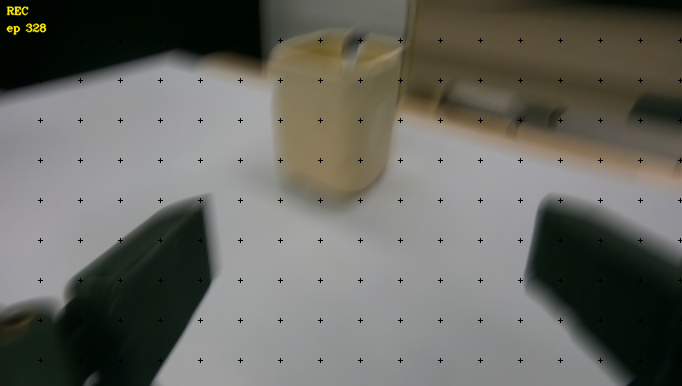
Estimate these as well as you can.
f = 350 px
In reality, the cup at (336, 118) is 3.8 inches wide.
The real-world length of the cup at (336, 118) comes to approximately 5.5 inches.
